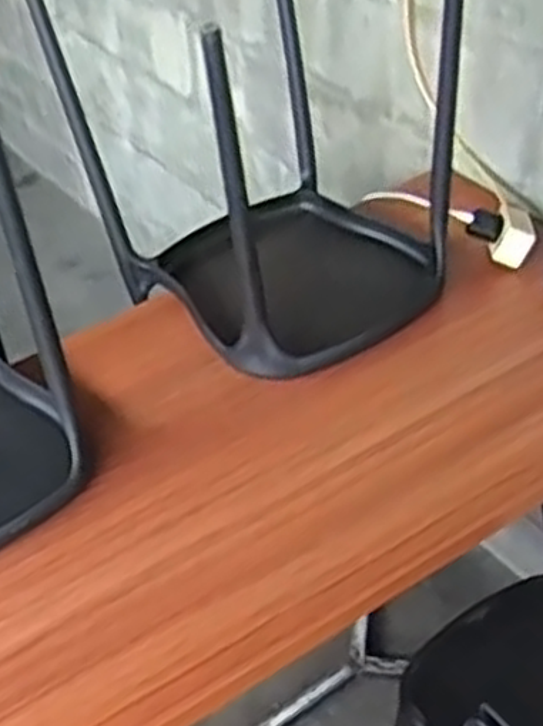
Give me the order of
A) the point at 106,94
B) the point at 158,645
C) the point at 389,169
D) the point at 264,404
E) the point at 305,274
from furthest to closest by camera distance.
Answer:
the point at 106,94 > the point at 389,169 > the point at 305,274 > the point at 264,404 > the point at 158,645

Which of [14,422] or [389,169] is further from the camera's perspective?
[389,169]

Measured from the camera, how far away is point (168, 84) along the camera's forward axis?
238.1cm

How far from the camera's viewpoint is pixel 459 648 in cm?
128.2

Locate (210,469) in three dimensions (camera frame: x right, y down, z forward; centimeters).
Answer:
(-7.2, 12.7, 112.1)

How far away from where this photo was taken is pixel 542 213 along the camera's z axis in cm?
152.8

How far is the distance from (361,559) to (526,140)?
73.1cm

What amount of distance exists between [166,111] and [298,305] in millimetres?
1064

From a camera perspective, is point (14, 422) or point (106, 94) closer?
point (14, 422)

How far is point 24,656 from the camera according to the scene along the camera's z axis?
958 mm

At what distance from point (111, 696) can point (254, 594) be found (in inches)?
7.60

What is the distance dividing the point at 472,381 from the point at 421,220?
25.1 cm

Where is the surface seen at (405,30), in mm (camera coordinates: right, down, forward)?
(208, -503, 1630)

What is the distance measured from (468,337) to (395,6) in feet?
1.751

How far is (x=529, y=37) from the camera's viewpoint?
1410 mm

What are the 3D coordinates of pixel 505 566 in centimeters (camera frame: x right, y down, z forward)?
(48.2, 42.0, 195.0)

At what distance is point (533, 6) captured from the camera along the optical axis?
1.390m

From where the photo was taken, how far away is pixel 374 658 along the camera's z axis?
5.826 feet

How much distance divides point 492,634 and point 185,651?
20.38 inches

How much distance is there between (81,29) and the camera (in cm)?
255.0

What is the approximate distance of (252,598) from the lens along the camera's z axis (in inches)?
40.26

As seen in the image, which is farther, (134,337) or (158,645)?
(134,337)

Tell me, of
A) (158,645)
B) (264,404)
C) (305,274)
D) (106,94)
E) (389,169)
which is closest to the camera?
(158,645)
